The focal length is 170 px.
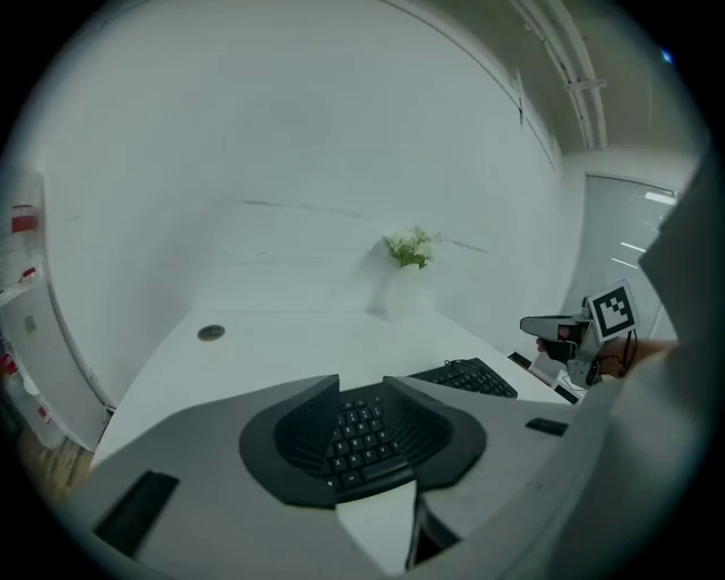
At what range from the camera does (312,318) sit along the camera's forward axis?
497mm

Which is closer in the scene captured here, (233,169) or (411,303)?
(233,169)

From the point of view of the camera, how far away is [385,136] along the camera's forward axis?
1.436 ft

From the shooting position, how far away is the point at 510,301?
3.521 feet

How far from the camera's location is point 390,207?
520 mm

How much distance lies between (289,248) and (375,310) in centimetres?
36.0

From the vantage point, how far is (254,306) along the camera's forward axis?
0.460m

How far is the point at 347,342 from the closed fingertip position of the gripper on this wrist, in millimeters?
338

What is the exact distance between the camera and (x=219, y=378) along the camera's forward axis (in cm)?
23.8

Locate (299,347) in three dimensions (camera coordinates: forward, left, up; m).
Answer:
(0.378, 0.150, -0.138)

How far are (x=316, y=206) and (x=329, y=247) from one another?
0.122 m

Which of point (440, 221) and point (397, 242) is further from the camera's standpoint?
point (440, 221)

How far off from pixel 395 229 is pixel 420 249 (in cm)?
12.3

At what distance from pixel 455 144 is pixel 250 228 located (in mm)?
821

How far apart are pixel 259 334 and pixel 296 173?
0.432 meters

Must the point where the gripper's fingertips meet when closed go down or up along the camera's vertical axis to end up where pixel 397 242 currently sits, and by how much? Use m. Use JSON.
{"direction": "up", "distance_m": 0.179}

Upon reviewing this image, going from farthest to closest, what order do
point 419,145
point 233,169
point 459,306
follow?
point 459,306 > point 419,145 > point 233,169

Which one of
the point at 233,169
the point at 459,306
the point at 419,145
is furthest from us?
the point at 459,306

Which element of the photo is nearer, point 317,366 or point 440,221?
point 317,366

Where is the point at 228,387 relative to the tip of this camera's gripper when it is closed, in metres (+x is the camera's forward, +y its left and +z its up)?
(0.122, 0.248, -0.123)

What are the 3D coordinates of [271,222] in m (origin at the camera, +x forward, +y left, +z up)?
(0.412, 0.248, 0.179)

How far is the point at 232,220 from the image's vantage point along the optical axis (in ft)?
1.218

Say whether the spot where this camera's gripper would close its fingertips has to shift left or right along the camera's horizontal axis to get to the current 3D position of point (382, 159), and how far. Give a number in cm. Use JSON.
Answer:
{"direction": "right", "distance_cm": 5.2}

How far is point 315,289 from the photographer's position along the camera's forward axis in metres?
0.515

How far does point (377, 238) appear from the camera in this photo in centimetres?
53.8

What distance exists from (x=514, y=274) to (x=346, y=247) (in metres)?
1.229

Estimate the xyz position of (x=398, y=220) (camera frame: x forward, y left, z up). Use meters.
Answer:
(0.544, -0.117, 0.231)
